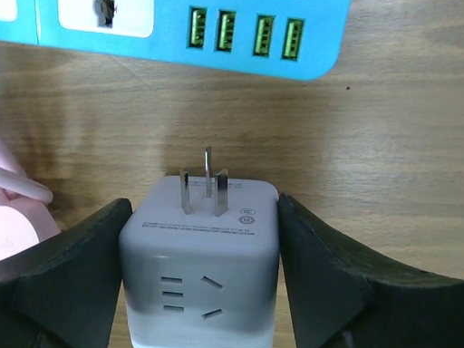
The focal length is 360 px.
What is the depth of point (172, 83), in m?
0.157
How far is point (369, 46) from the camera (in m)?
0.140
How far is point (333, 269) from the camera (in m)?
0.078
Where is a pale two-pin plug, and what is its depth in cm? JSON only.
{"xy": [199, 242], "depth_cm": 11.9}
